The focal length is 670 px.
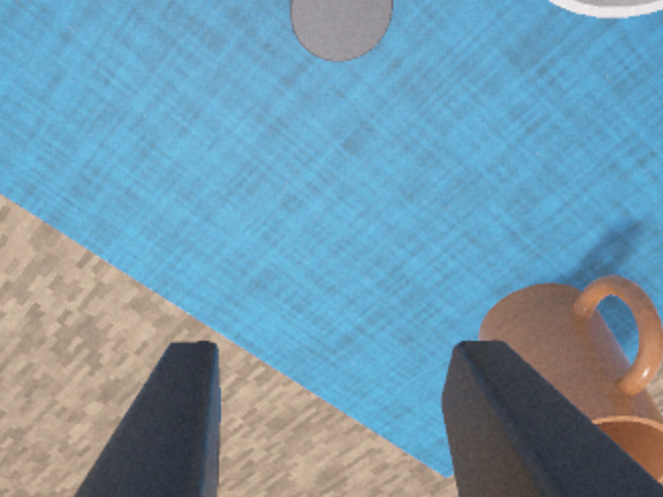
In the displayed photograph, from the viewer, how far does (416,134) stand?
344 mm

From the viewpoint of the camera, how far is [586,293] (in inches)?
14.77

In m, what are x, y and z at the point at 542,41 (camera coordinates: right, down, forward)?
(0.094, -0.094, 0.323)

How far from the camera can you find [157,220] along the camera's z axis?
359mm

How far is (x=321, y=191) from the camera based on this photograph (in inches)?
14.07

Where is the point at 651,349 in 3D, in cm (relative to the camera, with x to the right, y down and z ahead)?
(14.3, 4.6, 32.3)

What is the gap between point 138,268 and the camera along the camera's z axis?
37.6cm

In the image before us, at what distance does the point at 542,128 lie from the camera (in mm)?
347

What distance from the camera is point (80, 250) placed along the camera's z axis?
4.640 feet

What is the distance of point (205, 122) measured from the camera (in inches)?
13.02

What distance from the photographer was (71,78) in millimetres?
312
